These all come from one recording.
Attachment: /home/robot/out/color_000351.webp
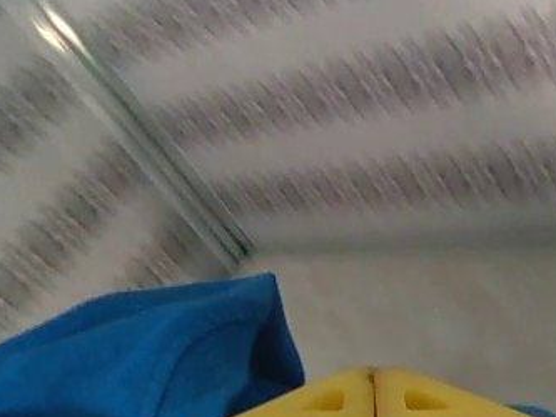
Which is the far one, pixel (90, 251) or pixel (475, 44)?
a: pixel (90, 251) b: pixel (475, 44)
a
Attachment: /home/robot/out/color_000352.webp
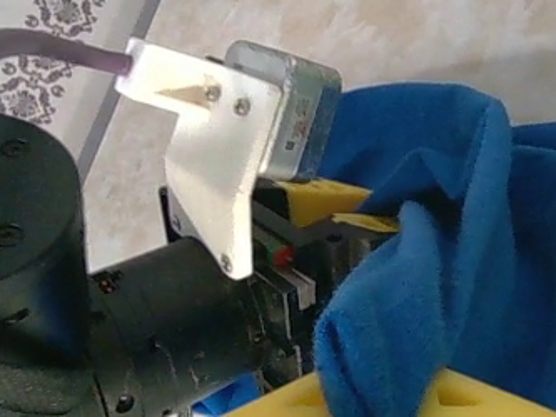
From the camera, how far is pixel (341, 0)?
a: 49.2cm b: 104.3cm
a
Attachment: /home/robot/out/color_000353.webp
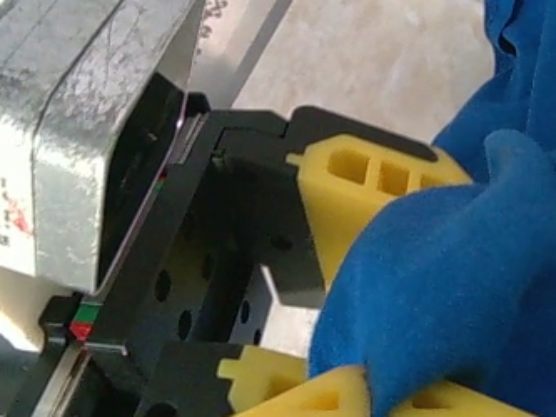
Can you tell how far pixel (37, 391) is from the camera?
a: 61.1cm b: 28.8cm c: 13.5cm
c
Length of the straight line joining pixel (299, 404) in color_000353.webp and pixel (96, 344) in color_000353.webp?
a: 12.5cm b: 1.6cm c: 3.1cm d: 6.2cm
d
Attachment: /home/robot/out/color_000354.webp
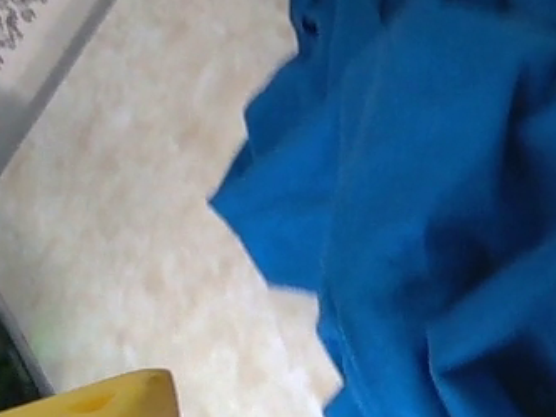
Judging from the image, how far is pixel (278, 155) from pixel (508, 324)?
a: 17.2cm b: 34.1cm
a
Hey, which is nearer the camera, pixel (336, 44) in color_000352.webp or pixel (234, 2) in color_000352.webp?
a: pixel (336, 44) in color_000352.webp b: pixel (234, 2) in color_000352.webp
a
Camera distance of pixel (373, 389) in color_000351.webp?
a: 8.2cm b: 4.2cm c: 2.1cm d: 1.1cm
a
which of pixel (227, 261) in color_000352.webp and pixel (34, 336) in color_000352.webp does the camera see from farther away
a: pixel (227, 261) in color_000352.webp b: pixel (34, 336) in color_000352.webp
a
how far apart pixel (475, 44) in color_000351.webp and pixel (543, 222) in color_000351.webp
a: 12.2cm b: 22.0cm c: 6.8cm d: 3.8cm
b
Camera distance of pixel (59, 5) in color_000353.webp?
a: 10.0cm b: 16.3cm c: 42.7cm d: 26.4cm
a
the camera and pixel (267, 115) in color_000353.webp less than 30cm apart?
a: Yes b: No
a
